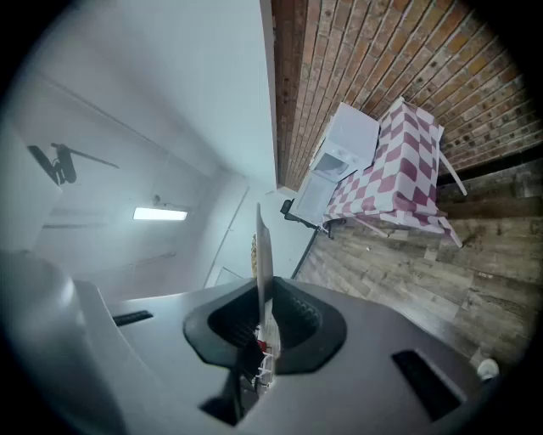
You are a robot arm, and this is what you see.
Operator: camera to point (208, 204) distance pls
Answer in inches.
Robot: 132.5 inches
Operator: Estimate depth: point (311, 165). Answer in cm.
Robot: 85.9 centimeters
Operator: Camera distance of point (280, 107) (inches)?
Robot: 33.4 inches
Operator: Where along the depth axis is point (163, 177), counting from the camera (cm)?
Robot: 192.3 centimeters
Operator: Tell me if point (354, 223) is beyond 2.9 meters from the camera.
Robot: no
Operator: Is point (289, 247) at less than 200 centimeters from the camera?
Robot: no
